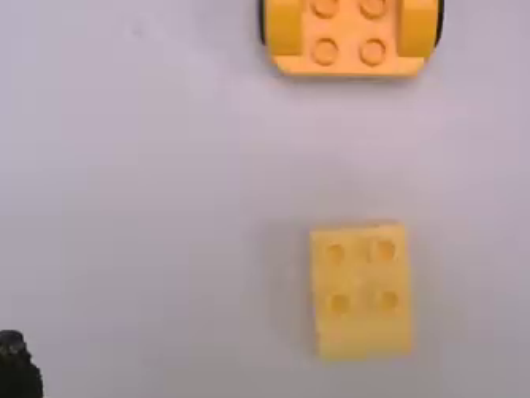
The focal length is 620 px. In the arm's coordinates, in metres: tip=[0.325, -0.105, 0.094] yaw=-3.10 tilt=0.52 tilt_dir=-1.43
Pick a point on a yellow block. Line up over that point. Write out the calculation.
Yellow block: pixel (359, 262)
Going straight down, the gripper lands at: (351, 271)
Offset right in the image ~ 0.003 m
Offset up in the image ~ 0.003 m
Image right, in the arm's axes = (cos(yaw), sin(yaw)) = (cos(-3.10), sin(-3.10)) = (-0.999, -0.042)
Image up, in the arm's axes = (-sin(yaw), cos(yaw)) = (0.042, -0.999)
Move = offset right * image right + offset up * image up = 0.003 * (-0.999, -0.042) + 0.003 * (0.042, -0.999) = (-0.003, -0.003) m
New position = tip + move = (0.325, -0.105) + (-0.003, -0.003) = (0.322, -0.108) m
Length of the move = sqrt((-0.003)**2 + (-0.003)**2) = 0.004 m
Lined up already (within 0.02 m)? 0.004 < 0.02, so yes
